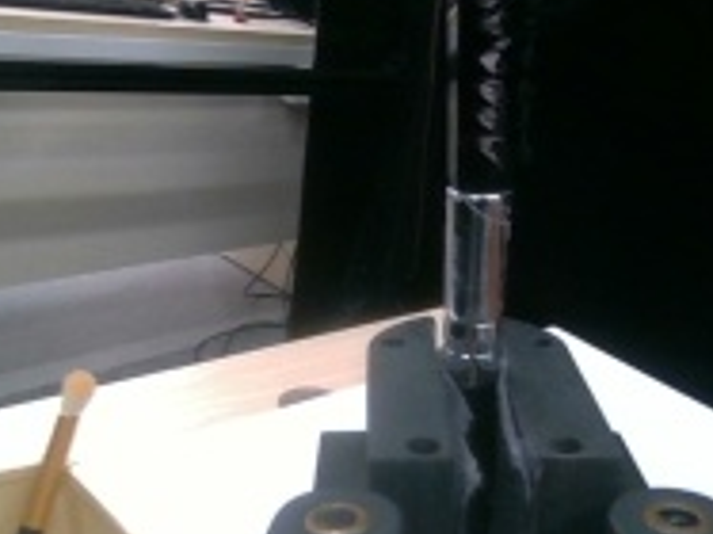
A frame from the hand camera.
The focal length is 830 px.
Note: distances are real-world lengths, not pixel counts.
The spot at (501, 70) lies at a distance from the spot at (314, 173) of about 4.6 feet.
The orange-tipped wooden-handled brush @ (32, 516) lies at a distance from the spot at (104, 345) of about 5.6 feet.
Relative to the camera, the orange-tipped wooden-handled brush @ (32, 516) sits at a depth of 0.8 feet.
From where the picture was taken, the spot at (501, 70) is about 0.3 feet away.
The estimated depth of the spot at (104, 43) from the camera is 4.7 feet.
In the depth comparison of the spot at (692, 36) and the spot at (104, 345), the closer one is the spot at (692, 36).
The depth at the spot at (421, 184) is 5.2 feet.
